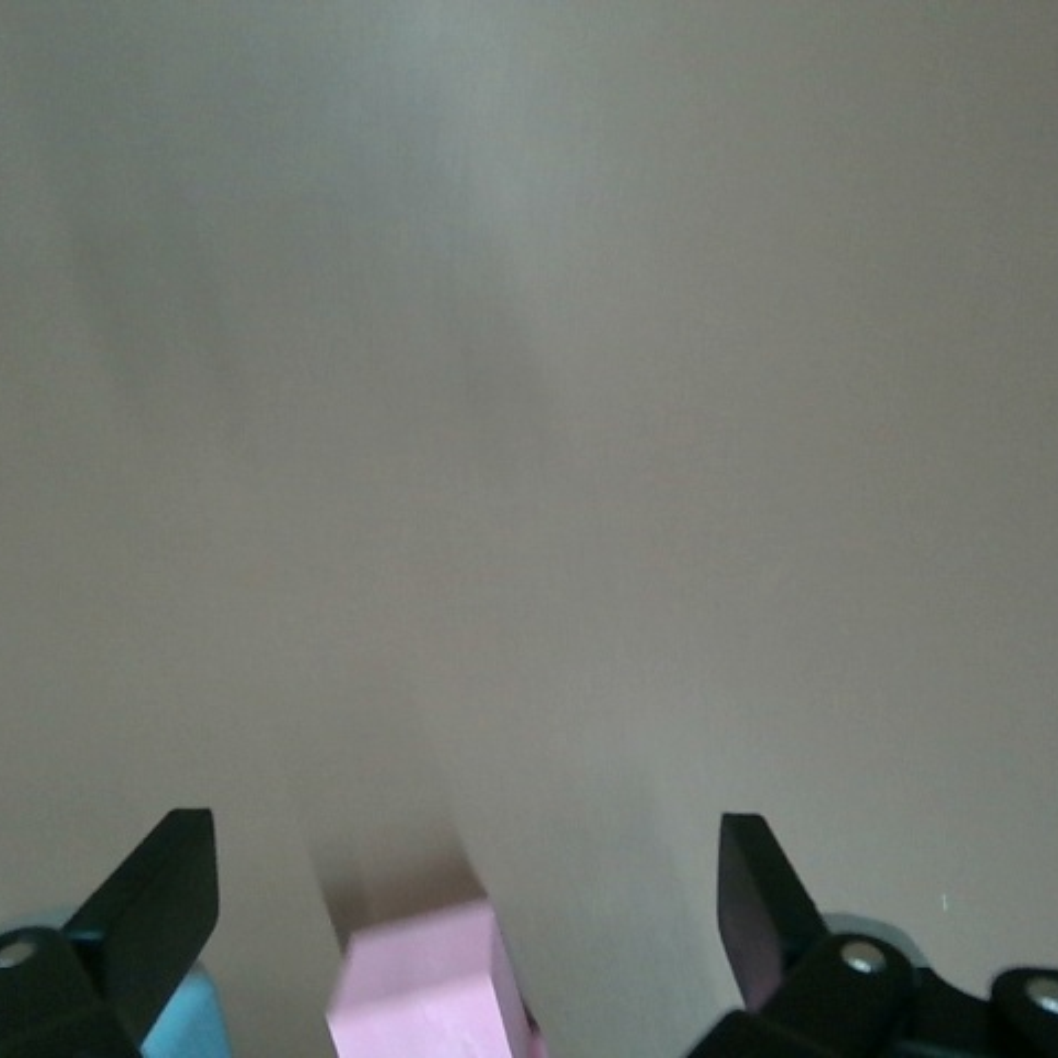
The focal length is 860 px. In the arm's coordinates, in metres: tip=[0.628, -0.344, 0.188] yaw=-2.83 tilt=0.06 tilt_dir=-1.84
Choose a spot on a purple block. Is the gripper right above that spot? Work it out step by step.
Purple block: at (428, 990)
Where the gripper would land: (480, 670)
Offset right in the image ≈ -0.020 m
Offset up in the image ≈ -0.106 m
Image right, in the arm's axes = (cos(yaw), sin(yaw)) = (cos(-2.83), sin(-2.83)) = (-0.952, -0.307)
Image up, in the arm's axes = (-sin(yaw), cos(yaw)) = (0.307, -0.952)
Move = offset right × image right + offset up × image up = -0.020 × (-0.952, -0.307) + (-0.106) × (0.307, -0.952) = (-0.014, 0.107) m
New position = tip + move = (0.628, -0.344) + (-0.014, 0.107) = (0.614, -0.237) m
Distance to move = √((-0.014)² + 0.107²) = 0.108 m
Lined up (within 0.02 m)? 0.108 ≥ 0.02, so no
